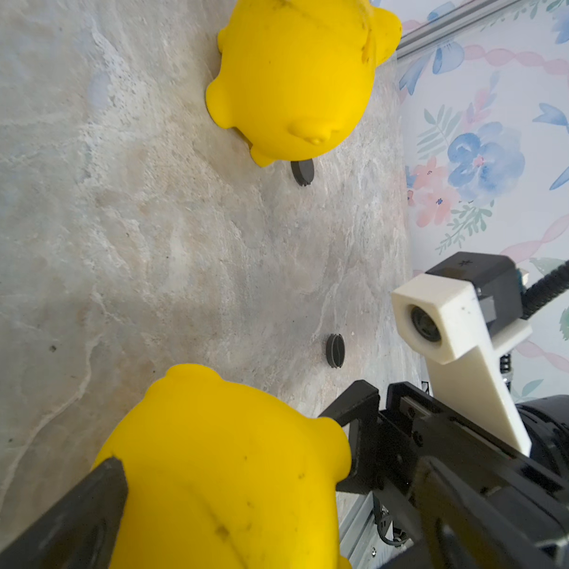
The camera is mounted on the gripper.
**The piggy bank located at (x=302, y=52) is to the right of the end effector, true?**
Yes

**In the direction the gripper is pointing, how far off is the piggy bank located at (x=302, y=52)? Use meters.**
Approximately 0.148 meters.

